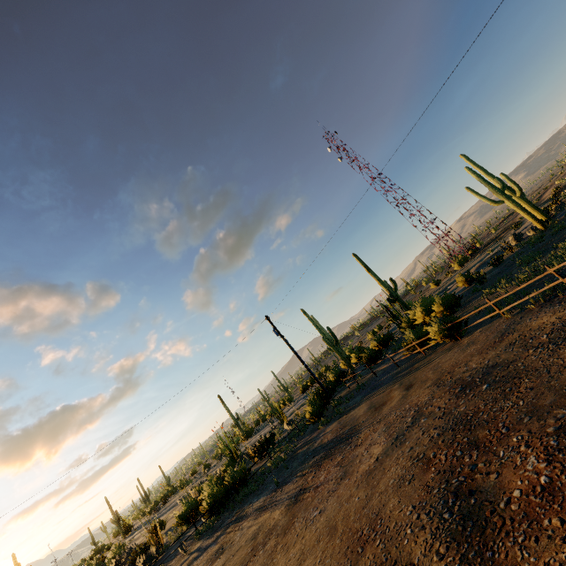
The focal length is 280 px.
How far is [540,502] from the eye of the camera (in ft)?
11.5

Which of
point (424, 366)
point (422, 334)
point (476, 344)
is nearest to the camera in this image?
point (476, 344)

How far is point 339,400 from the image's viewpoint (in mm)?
20375

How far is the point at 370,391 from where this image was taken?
17.0 m

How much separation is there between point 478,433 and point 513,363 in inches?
114

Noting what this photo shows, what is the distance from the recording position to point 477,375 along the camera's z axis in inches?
326

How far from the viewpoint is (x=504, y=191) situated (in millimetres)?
23984

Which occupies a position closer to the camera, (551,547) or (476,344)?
(551,547)

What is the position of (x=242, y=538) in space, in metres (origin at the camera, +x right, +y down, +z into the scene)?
(-1.52, 9.62, 10.67)

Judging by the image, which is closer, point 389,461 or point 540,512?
point 540,512

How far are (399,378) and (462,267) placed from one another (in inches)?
2330

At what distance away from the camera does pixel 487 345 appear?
9.98 metres

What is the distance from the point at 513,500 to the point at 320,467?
891 centimetres

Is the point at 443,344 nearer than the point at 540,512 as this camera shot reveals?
No

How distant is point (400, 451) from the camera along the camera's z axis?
7.37 metres

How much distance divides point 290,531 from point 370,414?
6.25 metres

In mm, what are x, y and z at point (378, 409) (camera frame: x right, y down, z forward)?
(4305, 5693, 12695)

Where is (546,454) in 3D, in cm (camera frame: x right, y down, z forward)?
(374, 243, 402)

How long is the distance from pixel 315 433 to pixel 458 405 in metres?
12.2

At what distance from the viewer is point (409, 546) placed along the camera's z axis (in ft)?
14.5

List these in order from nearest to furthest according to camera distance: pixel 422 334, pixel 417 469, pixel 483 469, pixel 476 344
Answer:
pixel 483 469, pixel 417 469, pixel 476 344, pixel 422 334

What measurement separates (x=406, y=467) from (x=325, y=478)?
4.32 metres

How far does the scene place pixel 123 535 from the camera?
5791cm
